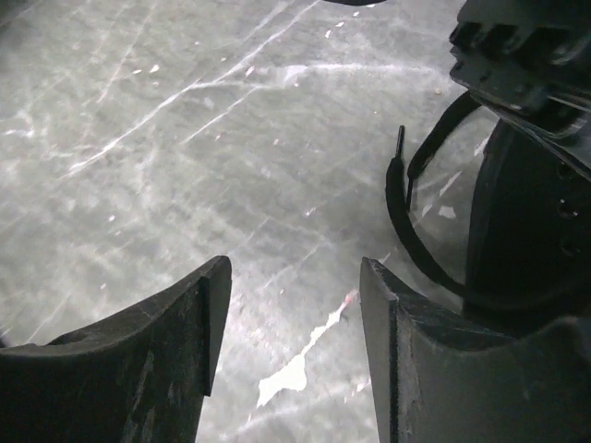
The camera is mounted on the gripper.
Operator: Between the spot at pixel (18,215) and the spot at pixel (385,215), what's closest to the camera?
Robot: The spot at pixel (385,215).
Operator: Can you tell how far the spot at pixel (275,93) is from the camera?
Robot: 24.2 centimetres.
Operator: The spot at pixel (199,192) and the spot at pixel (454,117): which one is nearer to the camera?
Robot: The spot at pixel (454,117).
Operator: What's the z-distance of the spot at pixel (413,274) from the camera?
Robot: 21.3 centimetres.
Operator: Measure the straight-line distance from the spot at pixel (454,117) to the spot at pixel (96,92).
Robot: 23.3 centimetres.
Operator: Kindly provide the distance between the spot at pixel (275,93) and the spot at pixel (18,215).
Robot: 20.3 centimetres.
